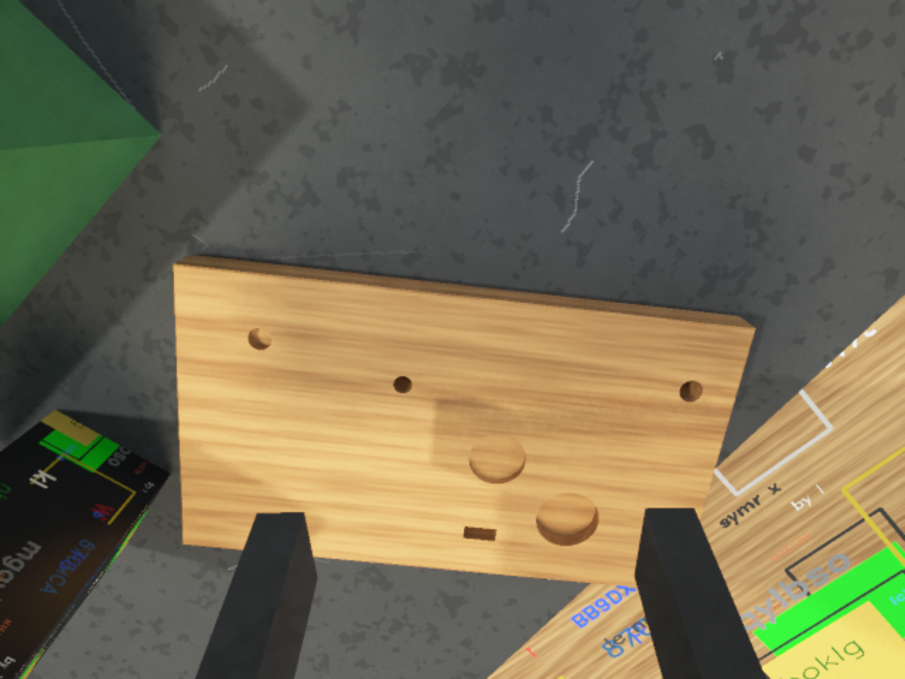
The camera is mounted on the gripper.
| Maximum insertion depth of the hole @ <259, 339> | 4 mm |
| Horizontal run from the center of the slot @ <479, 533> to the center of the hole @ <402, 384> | 60 mm |
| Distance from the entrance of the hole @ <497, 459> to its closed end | 3 mm |
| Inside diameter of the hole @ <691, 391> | 7 mm |
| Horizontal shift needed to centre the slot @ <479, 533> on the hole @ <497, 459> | 29 mm |
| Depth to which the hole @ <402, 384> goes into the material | 11 mm |
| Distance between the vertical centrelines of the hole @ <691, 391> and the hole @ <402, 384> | 89 mm |
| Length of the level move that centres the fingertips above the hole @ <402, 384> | 23 mm |
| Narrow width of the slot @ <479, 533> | 5 mm |
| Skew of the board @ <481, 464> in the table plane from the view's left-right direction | 7° |
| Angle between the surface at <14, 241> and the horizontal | 90° |
